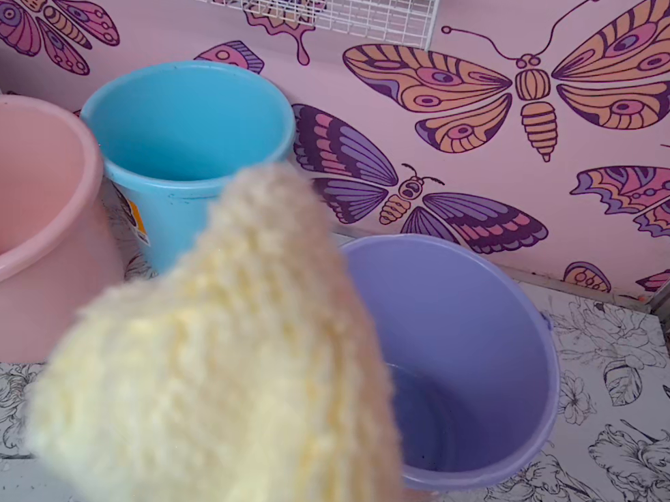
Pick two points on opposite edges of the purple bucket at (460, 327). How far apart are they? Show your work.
Actual size: about 19.8 cm
Opposite edges: (432, 238), (498, 482)
Size in pixels = sqrt((498 - 432)^2 + (482 - 238)^2) = 253 px
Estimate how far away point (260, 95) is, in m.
0.528
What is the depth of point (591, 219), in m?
0.591
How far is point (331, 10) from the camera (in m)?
0.493
